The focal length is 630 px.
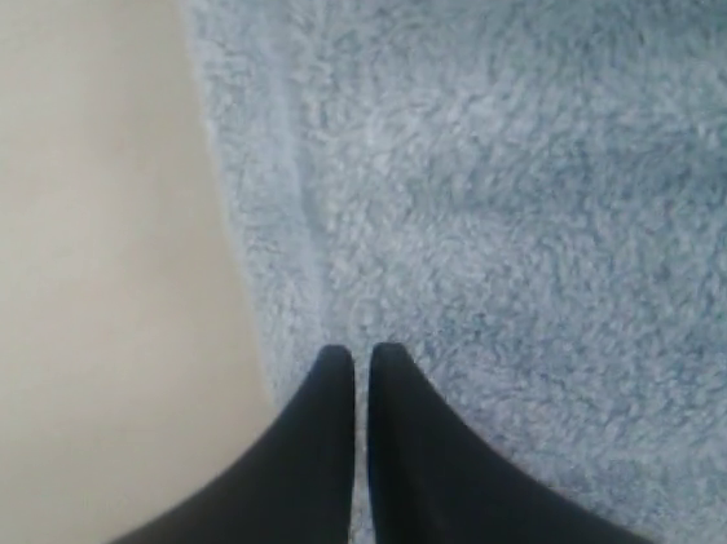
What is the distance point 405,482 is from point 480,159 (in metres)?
0.07

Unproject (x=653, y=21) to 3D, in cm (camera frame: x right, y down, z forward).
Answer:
(5.3, -4.6, 11.7)

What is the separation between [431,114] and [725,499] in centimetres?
9.9

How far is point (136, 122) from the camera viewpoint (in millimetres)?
146

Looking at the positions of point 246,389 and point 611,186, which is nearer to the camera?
point 611,186

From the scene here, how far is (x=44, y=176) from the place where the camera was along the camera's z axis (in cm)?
15.6

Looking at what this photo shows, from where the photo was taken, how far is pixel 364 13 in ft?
0.41

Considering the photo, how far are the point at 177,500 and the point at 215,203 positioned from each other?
0.265 ft

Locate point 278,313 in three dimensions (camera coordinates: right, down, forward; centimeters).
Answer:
(-2.0, 1.0, 14.9)

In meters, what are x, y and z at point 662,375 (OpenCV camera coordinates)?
(0.061, 0.021, 0.132)

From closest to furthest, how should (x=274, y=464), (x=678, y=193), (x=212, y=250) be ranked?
(x=274, y=464), (x=678, y=193), (x=212, y=250)

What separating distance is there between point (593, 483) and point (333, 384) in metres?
0.07

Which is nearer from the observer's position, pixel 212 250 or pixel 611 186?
pixel 611 186

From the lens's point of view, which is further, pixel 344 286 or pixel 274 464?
pixel 344 286

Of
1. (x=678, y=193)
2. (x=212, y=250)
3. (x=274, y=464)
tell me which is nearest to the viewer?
(x=274, y=464)

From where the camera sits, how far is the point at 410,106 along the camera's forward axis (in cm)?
12.8

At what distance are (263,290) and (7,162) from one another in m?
0.07

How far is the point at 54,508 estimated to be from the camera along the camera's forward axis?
18.1 cm

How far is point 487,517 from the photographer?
63 mm

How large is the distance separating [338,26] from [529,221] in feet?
0.18

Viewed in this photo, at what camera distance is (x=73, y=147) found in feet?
0.50

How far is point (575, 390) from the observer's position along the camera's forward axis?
0.14 m

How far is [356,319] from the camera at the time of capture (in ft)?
0.47
